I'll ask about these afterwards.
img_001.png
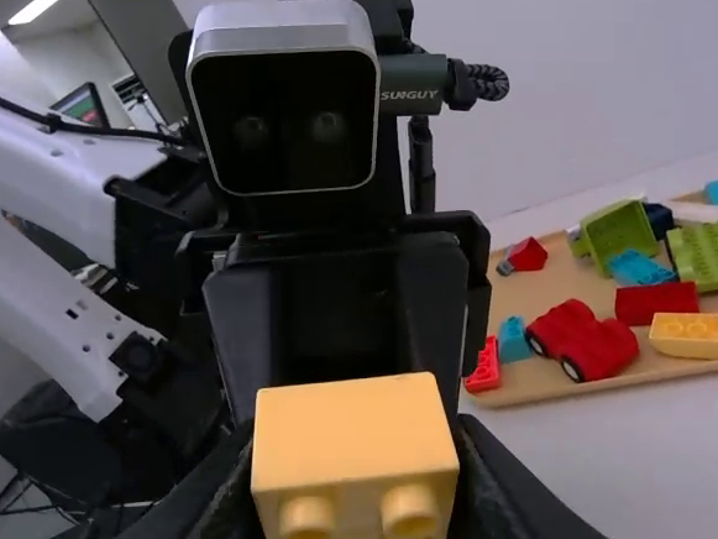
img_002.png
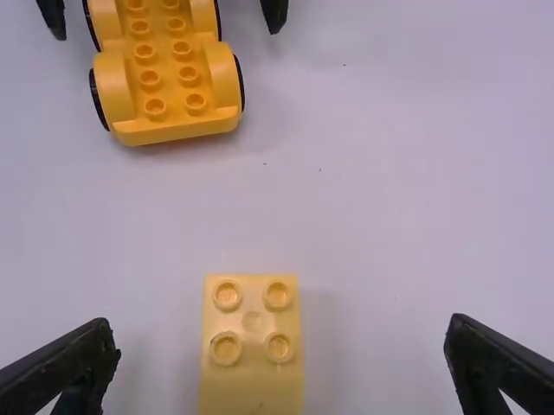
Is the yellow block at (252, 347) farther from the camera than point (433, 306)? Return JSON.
{"value": false}

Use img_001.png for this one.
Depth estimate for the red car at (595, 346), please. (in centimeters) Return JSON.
{"value_cm": 41.5}

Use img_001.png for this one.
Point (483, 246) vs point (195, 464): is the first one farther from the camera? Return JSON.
{"value": false}

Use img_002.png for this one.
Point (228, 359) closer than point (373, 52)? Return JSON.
{"value": true}

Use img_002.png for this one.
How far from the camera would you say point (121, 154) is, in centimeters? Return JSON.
{"value_cm": 15.2}

